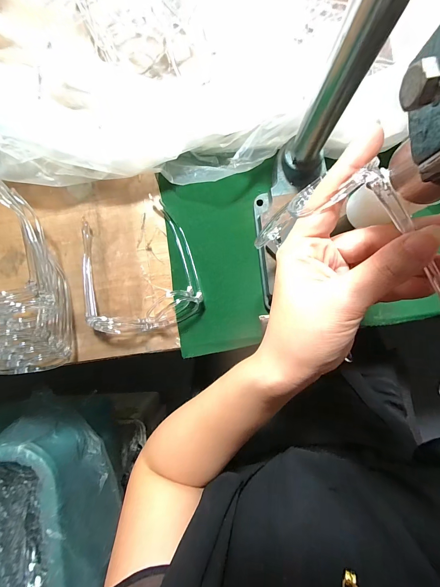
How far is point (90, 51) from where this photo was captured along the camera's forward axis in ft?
1.144

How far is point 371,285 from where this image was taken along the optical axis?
0.430 ft

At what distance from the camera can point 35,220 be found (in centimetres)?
32.4

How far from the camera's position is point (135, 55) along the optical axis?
1.171ft

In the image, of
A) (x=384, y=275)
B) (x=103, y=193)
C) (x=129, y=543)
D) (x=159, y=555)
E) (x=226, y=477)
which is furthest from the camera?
(x=103, y=193)

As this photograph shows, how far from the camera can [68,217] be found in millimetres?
363

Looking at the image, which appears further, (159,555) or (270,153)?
(270,153)

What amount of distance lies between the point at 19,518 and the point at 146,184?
0.886m

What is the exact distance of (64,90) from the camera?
0.327 metres

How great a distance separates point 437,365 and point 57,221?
138.0cm

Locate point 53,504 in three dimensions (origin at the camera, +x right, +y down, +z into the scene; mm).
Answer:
(-288, 365, 471)

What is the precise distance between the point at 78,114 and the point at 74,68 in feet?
0.249

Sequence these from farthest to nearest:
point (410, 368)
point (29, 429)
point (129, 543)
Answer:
point (410, 368)
point (29, 429)
point (129, 543)

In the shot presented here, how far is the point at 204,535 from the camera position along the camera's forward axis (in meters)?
0.216

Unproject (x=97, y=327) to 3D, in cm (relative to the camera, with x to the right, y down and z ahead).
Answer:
(-15.1, 4.2, 33.6)

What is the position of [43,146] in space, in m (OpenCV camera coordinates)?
(-0.199, -0.165, 0.306)

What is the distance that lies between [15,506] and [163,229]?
826mm

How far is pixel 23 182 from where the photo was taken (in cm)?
34.1

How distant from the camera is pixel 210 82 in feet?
1.043

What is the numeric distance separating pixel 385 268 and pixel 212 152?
0.283 metres

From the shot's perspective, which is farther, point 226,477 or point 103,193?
point 103,193

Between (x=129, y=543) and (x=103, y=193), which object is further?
(x=103, y=193)

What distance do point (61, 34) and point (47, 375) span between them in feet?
2.122
